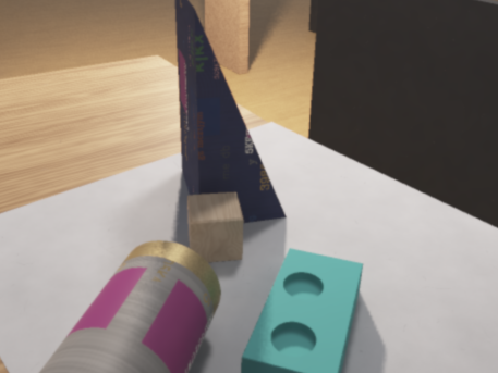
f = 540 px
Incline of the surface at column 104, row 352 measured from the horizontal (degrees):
7
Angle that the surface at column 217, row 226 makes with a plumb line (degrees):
2
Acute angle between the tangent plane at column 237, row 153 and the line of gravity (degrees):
0
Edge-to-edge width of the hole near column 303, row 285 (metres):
0.03
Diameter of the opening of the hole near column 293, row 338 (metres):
0.03
